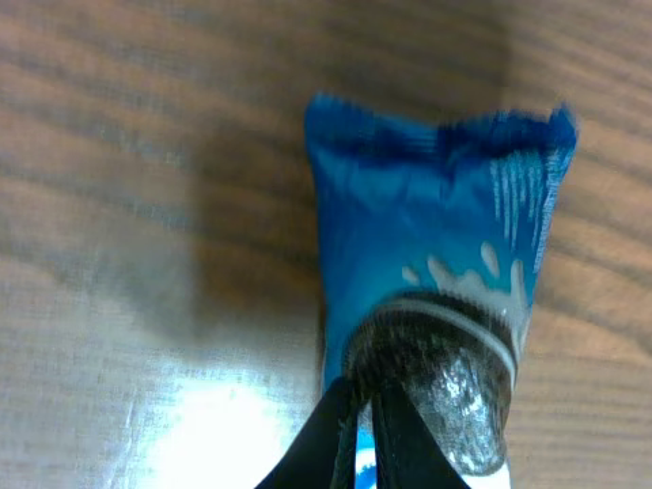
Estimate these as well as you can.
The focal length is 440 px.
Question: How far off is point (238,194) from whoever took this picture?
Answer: 116 millimeters

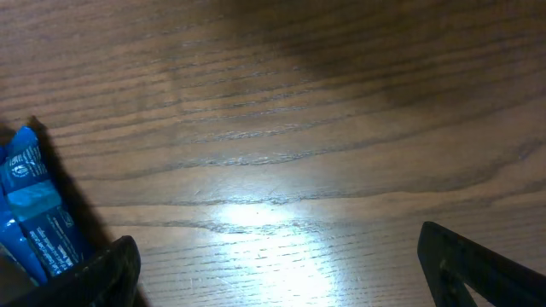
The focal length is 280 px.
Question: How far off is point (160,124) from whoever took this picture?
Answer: 163 millimeters

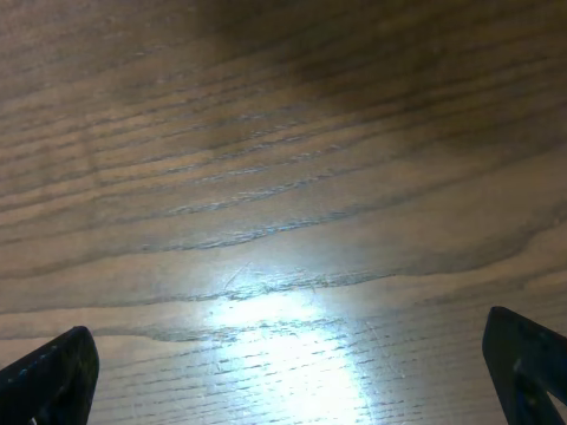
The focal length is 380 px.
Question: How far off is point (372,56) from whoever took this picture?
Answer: 146 millimeters

